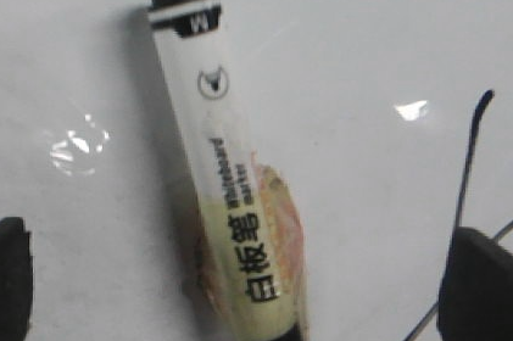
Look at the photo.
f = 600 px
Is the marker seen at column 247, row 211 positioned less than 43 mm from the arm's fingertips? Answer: Yes.
